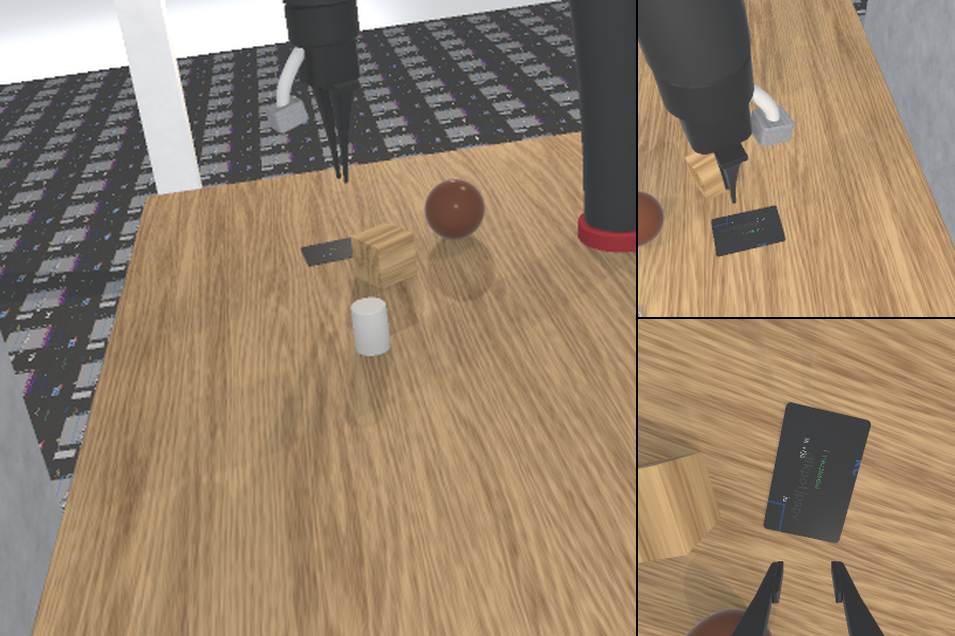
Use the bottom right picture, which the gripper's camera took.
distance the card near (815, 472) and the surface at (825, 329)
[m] ~0.084 m
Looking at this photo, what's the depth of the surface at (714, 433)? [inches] ~6.1 in
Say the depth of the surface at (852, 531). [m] ~0.165 m
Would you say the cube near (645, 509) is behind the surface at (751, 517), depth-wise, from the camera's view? Nope
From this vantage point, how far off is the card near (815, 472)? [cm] ~15.6 cm
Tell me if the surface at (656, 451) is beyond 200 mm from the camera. Nope
